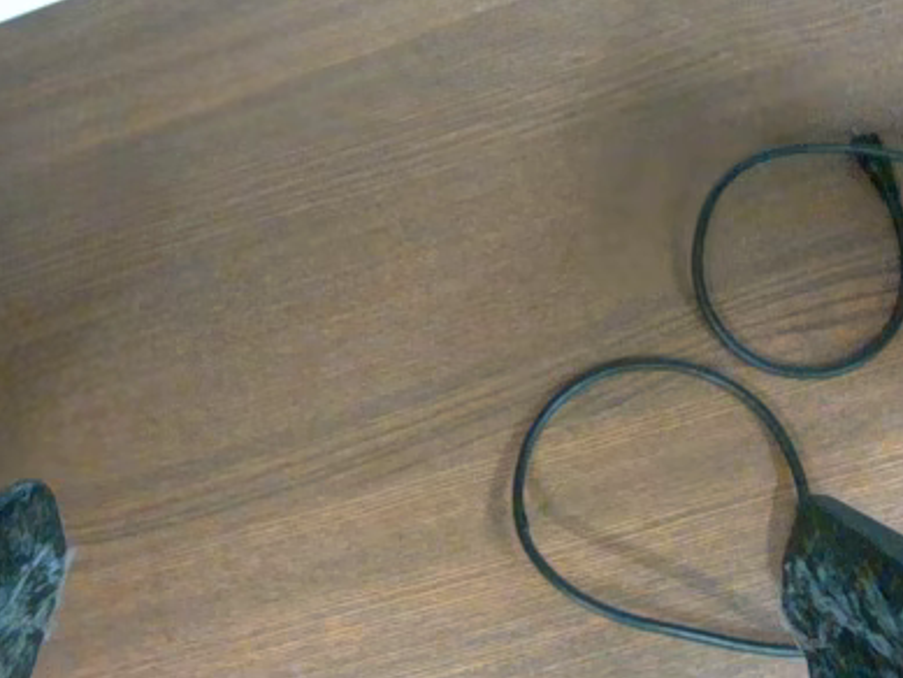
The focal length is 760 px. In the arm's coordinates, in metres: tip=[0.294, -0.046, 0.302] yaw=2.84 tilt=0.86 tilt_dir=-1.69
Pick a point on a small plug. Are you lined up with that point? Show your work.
Small plug: pixel (878, 168)
Where the gripper would land if it went straight down: (555, 564)
Offset right in the image ≈ 0.189 m
Offset up in the image ≈ 0.207 m
Image right, in the arm's axes = (cos(yaw), sin(yaw)) = (cos(2.84), sin(2.84)) = (-0.955, 0.297)
Image up, in the arm's axes = (-sin(yaw), cos(yaw)) = (-0.297, -0.955)
Move = offset right · image right + offset up · image up = 0.189 · (-0.955, 0.297) + 0.207 · (-0.297, -0.955) = (-0.242, -0.142) m
New position = tip + move = (0.294, -0.046) + (-0.242, -0.142) = (0.052, -0.188) m
Distance to move = √((-0.242)² + (-0.142)²) = 0.281 m
Lined up (within 0.02 m)? 0.281 ≥ 0.02, so no
